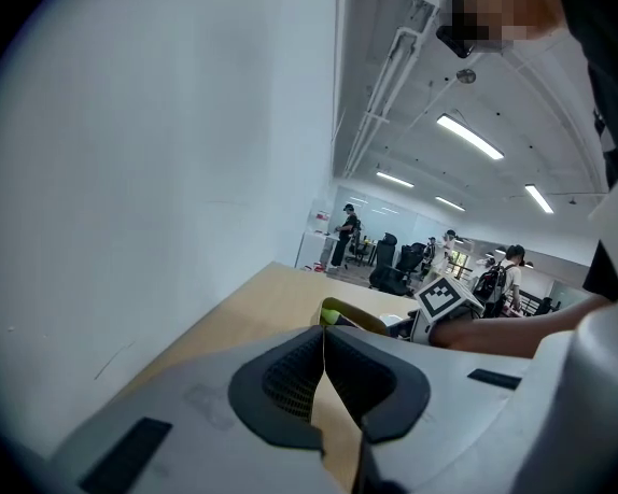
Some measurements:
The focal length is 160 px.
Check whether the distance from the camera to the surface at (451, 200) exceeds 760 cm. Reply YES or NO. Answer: NO.
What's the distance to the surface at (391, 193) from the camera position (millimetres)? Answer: Approximately 4087 mm.
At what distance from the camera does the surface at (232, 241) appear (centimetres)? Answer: I'd estimate 45.9 cm.
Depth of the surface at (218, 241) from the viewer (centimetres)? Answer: That's 38.9 cm.
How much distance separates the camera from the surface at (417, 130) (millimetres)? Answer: The surface at (417, 130) sits about 2479 mm away.
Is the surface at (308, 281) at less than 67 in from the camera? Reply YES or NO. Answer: YES.
